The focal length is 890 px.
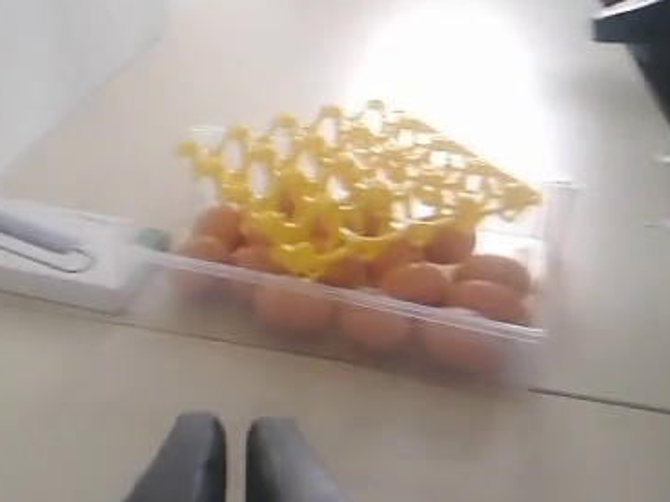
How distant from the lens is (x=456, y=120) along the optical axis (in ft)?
3.269

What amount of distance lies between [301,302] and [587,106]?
58.1 centimetres

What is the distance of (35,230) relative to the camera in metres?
0.677

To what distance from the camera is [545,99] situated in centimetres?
107.0

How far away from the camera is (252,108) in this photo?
100.0 centimetres

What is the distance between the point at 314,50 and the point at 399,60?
0.375 feet

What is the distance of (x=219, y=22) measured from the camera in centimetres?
126.5

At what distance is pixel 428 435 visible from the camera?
55.4 cm

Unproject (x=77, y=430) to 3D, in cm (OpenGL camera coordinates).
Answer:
(-15.5, -10.8, -52.5)

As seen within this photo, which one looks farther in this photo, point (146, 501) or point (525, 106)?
point (525, 106)

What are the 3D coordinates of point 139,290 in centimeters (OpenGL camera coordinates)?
(-14.5, -2.9, -65.2)

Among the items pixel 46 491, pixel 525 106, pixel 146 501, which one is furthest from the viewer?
pixel 525 106

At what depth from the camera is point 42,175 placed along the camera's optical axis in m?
0.811

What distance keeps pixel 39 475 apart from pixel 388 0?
107.3 cm

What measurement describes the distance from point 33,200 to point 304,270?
299 millimetres

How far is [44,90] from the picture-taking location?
2.720ft

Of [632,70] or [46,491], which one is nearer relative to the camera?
[46,491]

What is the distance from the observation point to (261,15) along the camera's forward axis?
1.304m

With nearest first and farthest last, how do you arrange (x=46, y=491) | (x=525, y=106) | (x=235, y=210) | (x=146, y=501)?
(x=146, y=501) < (x=46, y=491) < (x=235, y=210) < (x=525, y=106)

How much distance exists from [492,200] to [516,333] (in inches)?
5.79

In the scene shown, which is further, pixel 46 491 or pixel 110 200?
pixel 110 200

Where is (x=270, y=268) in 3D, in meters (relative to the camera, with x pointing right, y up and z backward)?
(-0.045, -0.012, -0.627)

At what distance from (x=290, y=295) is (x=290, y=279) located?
0.012 m
